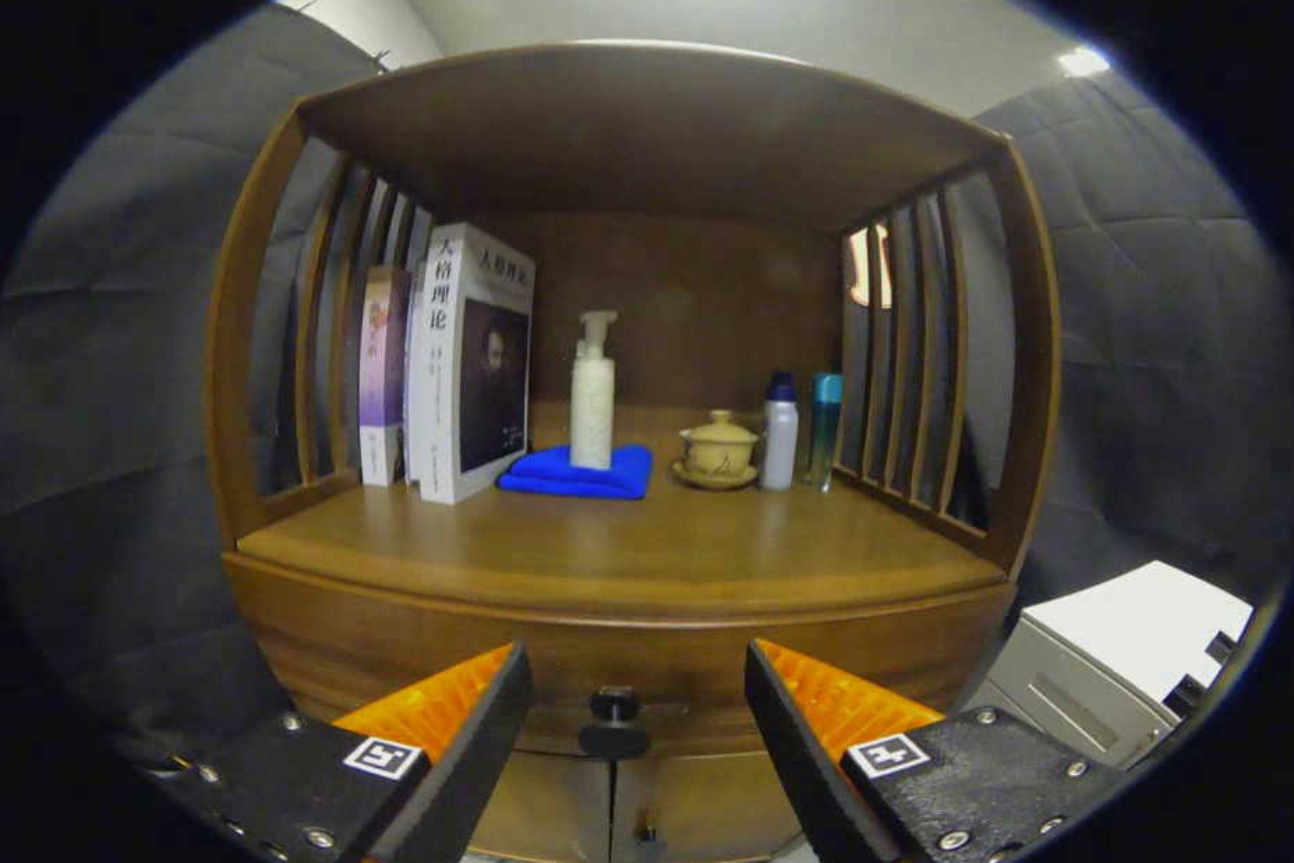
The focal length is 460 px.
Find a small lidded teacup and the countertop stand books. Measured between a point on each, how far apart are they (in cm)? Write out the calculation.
Small lidded teacup: at (718, 449), depth ≈ 44.3 cm
Countertop stand books: at (470, 361), depth ≈ 36.5 cm
Gap in the image plane ≈ 23.8 cm
Depth gap = 44.3 - 36.5 = 7.8 cm
Straight-line distance = sqrt(gap in the image plane^2 + depth gap^2) = sqrt(23.8^2 + 7.8^2) = 25.0 cm
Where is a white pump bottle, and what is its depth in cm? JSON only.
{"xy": [593, 393], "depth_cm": 44.8}
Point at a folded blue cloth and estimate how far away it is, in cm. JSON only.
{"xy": [576, 473], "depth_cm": 42.1}
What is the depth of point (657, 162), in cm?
35.3
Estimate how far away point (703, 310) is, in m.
0.533
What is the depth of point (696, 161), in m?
0.345
